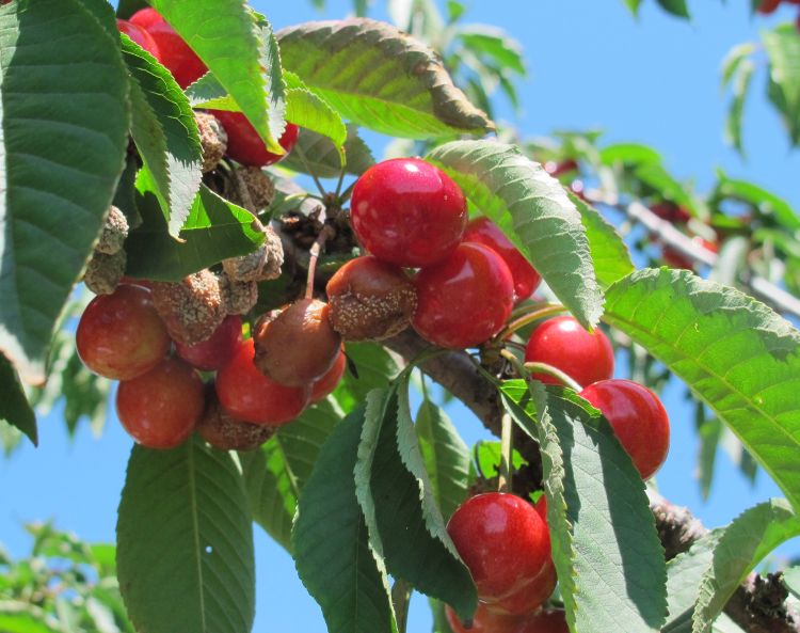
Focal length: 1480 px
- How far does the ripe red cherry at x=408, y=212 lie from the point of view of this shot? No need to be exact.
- Approx. 31cm.
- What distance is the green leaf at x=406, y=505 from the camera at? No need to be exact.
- Approx. 30cm.
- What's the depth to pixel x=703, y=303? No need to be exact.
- Approx. 30cm.
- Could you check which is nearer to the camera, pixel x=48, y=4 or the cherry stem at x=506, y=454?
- Pixel x=48, y=4.
